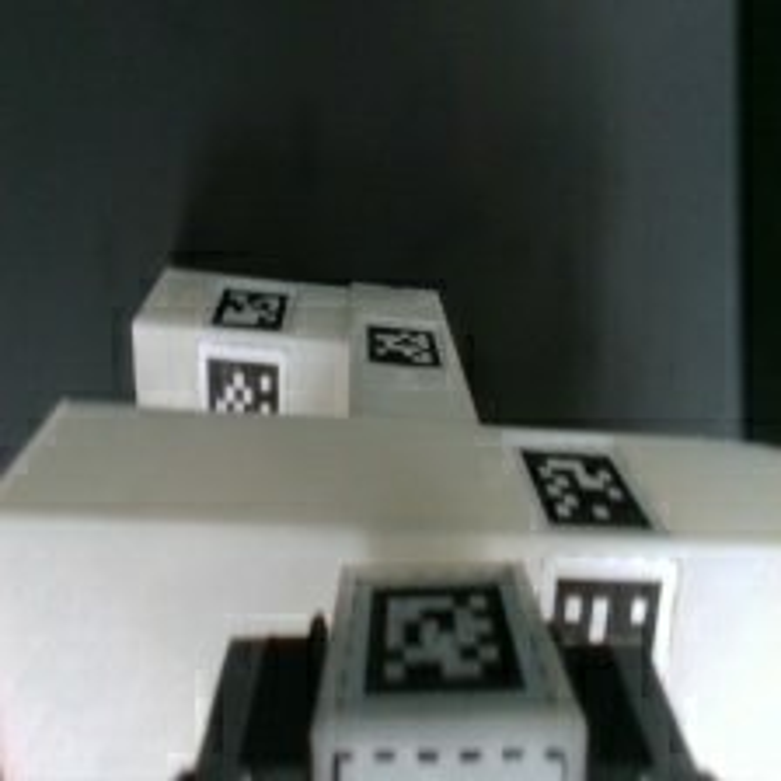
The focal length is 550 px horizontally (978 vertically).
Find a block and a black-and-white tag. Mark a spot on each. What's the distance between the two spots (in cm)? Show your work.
Block: pixel (210, 343), depth ≈ 15.0 cm
Black-and-white tag: pixel (573, 489), depth ≈ 10.7 cm
Gap across the image ≈ 8.7 cm
Depth gap = 15.0 - 10.7 = 4.3 cm
Distance = √(gap across the image² + depth gap²) = √(8.7² + 4.3²) = 9.7 cm
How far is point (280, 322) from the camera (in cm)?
15.8
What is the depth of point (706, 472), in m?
0.117
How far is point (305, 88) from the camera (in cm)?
17.2
